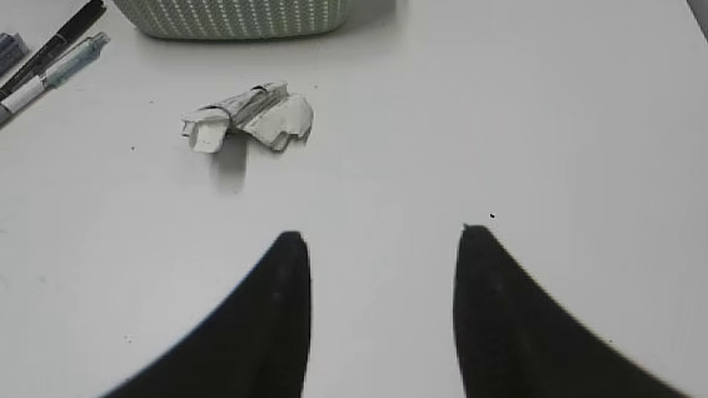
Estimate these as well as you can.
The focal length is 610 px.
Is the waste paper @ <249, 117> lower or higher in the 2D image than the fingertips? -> Higher.
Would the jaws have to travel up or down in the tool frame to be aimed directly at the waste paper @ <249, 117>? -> Down.
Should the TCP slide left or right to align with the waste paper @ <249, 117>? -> Left.
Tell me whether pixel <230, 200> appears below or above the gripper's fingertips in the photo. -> Above.
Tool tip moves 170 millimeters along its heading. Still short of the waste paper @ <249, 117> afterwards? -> Yes.
